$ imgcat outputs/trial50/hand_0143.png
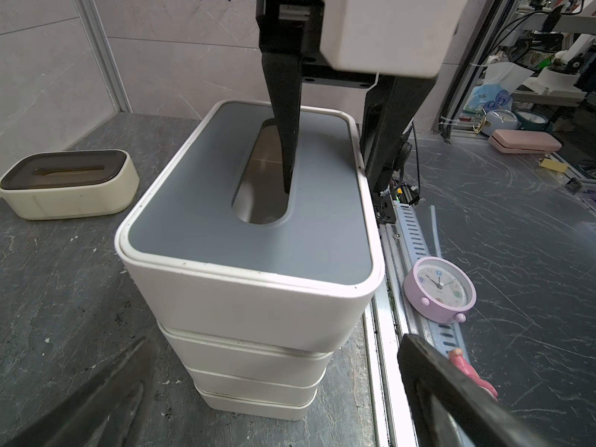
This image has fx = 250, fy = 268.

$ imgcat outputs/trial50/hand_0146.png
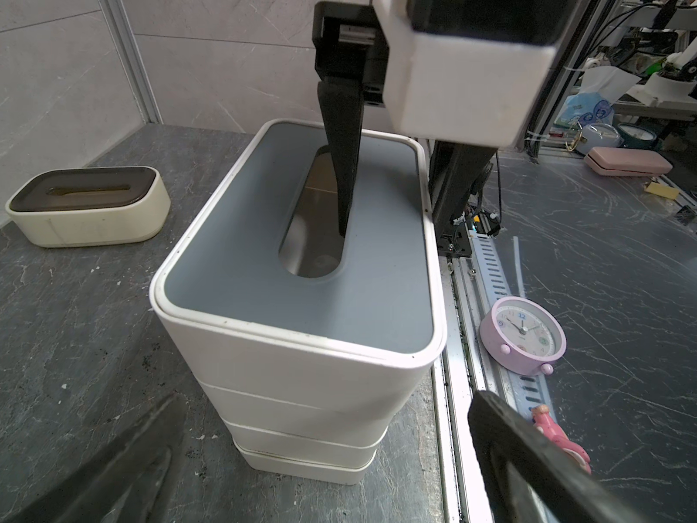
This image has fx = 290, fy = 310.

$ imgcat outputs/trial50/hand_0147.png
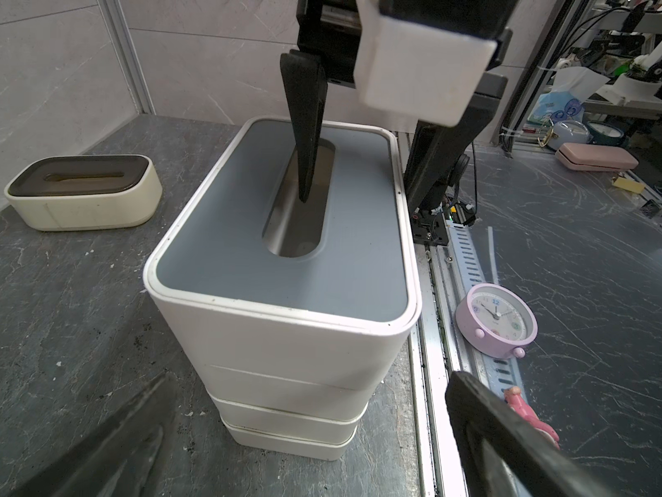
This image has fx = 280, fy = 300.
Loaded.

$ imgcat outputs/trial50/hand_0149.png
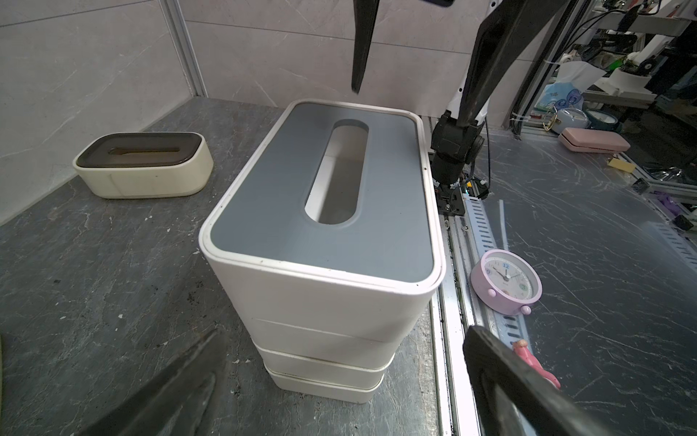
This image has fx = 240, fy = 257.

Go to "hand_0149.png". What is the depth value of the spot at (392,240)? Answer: 12 centimetres
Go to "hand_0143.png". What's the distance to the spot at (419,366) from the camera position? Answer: 9 centimetres
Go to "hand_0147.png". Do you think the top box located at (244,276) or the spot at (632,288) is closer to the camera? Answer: the top box located at (244,276)
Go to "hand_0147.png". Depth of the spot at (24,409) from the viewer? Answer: 28 centimetres
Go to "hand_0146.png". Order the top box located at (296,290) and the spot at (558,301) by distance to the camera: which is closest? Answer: the top box located at (296,290)
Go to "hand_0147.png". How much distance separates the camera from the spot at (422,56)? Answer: 8 centimetres
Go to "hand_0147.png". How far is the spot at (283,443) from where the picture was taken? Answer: 25 centimetres
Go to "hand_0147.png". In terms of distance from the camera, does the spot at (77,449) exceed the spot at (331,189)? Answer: no
